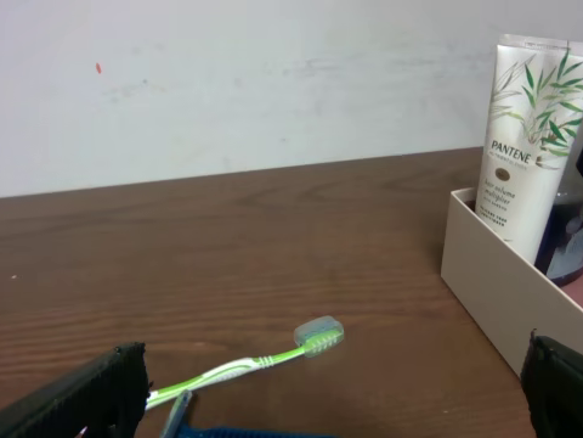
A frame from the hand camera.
Would packing the Pantene tube away shrink the tally of items right of the gripper in the camera's view?
Yes.
Sliding the Pantene tube straight sideways out of the frame, which way is the longer trip, left or right?
Left.
